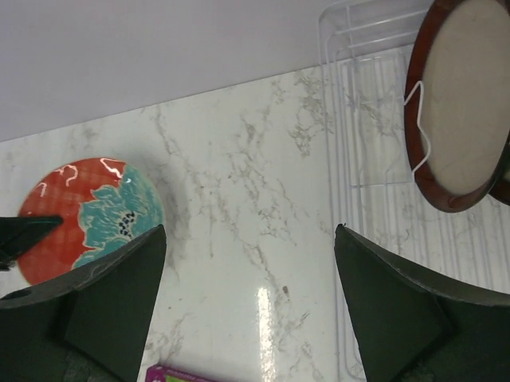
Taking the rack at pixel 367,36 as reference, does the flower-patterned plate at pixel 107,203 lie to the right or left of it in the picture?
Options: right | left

left

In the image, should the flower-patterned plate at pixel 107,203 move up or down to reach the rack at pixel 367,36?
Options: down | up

up

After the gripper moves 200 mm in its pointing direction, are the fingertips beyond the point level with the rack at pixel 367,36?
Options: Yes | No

No

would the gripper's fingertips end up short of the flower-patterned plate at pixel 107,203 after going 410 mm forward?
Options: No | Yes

No

